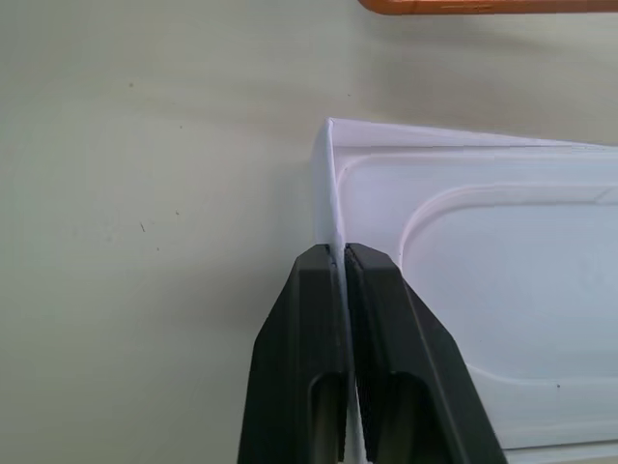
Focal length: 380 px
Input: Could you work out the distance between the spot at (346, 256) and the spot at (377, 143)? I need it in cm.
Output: 5.0
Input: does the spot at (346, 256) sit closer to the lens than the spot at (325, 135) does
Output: Yes.
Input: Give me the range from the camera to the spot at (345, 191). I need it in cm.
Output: 11.5
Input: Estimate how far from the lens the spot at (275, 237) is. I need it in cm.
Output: 11.6
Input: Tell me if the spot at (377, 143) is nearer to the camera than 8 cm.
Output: No.
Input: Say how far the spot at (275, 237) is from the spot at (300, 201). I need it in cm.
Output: 1.4
